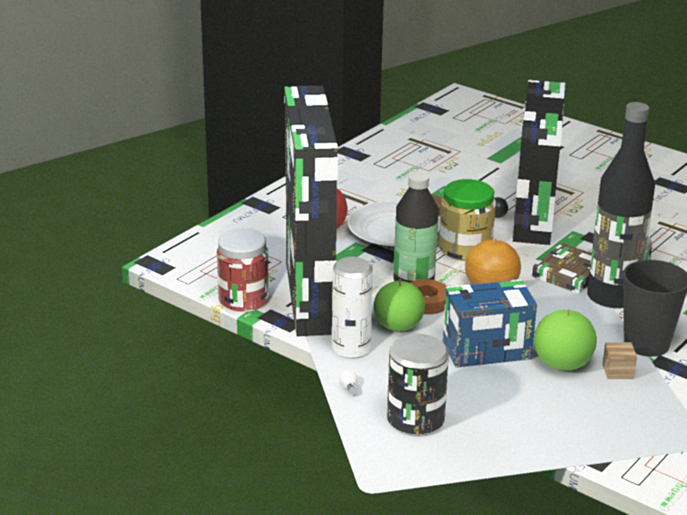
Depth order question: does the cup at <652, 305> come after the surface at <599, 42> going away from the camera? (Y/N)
N

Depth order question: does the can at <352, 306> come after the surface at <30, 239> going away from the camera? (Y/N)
N

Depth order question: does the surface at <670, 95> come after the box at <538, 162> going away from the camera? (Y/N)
Y

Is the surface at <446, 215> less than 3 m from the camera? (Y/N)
Y

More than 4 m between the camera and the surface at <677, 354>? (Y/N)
N

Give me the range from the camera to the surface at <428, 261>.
2.05 m

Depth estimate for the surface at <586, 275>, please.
2.07 m

